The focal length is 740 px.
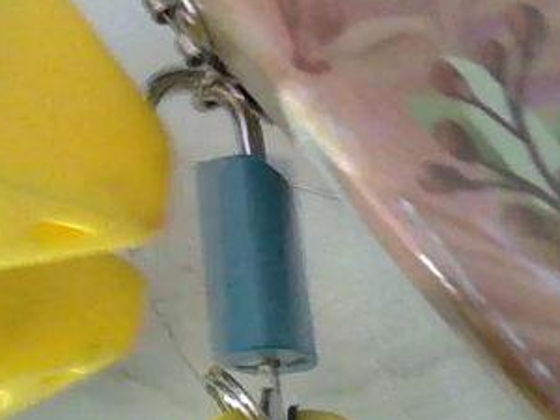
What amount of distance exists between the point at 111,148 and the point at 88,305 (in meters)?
0.046

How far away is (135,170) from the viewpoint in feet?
0.272

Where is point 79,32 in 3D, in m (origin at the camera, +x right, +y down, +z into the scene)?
(-0.022, -0.019, 0.079)

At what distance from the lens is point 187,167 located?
0.590 ft

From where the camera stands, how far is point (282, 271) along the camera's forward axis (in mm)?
89

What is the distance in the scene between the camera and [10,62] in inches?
2.73

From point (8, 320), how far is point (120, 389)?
5.5 centimetres

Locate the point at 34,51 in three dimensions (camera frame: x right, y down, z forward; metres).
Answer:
(-0.025, -0.016, 0.073)

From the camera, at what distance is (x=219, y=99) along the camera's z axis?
0.104 meters

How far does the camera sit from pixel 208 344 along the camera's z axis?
0.160 m

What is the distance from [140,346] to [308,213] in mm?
48

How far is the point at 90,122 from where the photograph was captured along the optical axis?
7.8 cm

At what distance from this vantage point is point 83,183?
0.245 ft

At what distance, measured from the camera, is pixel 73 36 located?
0.078m

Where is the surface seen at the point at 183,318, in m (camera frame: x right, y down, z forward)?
(-0.021, 0.024, 0.164)
